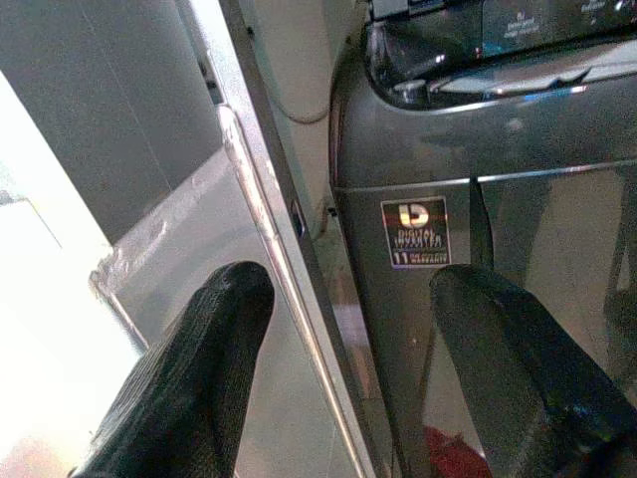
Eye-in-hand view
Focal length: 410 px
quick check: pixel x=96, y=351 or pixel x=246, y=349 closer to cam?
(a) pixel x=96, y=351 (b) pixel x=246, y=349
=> (b) pixel x=246, y=349
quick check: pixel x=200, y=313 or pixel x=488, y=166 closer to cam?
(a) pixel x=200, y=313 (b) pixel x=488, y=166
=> (a) pixel x=200, y=313
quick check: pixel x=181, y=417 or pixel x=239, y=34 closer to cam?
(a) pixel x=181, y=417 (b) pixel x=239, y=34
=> (a) pixel x=181, y=417
